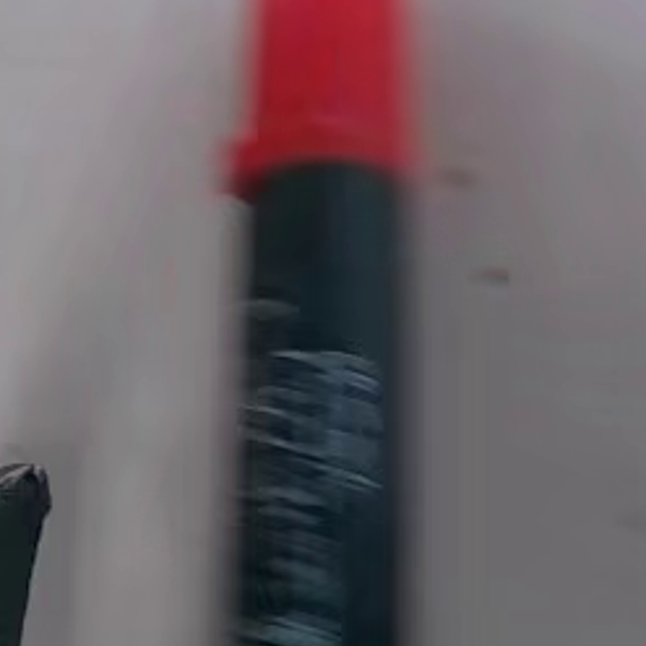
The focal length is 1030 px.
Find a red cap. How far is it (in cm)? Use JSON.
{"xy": [326, 95], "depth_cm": 10.2}
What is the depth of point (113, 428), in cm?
11.1
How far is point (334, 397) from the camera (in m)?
0.094
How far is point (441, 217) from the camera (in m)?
0.110
